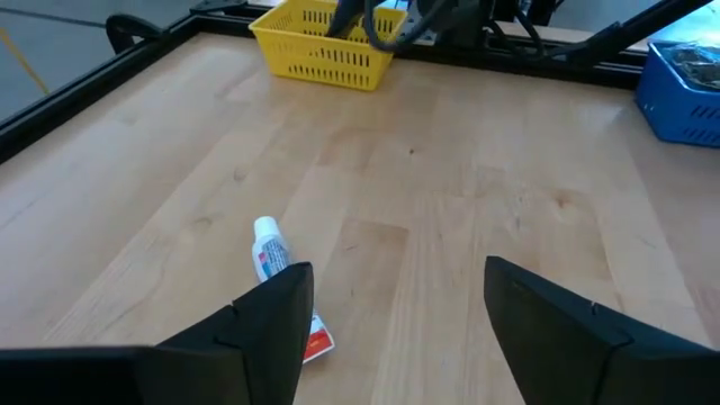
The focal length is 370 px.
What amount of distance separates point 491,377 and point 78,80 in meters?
0.47

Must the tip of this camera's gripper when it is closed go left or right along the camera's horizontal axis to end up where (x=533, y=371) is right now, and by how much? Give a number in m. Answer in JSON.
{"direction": "right", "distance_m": 0.028}

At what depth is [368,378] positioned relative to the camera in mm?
194

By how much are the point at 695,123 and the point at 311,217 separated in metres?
0.36

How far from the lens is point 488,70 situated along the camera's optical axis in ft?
1.49

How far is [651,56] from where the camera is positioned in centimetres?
37.5

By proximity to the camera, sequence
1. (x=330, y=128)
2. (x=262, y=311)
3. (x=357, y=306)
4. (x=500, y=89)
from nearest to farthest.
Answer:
(x=262, y=311)
(x=357, y=306)
(x=330, y=128)
(x=500, y=89)

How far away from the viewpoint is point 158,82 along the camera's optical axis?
0.41m

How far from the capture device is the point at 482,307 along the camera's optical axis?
0.737 ft

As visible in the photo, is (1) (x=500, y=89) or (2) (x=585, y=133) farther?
(1) (x=500, y=89)

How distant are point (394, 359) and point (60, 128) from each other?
0.38m

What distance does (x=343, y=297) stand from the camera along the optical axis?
0.747ft

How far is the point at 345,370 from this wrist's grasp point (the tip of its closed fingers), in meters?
0.11

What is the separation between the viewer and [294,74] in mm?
416

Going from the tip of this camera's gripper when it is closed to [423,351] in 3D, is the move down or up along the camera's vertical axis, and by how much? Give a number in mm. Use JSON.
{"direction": "down", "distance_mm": 63}

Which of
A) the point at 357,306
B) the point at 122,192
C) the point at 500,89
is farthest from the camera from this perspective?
the point at 500,89

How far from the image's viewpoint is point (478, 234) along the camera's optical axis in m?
0.27

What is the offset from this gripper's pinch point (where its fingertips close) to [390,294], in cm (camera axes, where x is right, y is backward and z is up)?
(0.7, -12.1, -3.6)

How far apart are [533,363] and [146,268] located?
0.790 ft

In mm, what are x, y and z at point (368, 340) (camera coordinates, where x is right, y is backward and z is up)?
(3, -209, -77)

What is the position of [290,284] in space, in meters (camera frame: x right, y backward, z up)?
(-0.017, -0.086, -0.018)

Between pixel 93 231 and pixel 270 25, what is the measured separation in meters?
0.29

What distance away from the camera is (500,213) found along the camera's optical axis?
28.2 cm

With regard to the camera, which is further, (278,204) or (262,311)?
(278,204)

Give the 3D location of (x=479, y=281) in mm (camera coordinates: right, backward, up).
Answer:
(76, -238, -49)

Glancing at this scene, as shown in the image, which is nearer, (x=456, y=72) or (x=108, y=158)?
(x=108, y=158)

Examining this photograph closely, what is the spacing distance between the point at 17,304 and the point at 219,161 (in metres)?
0.16
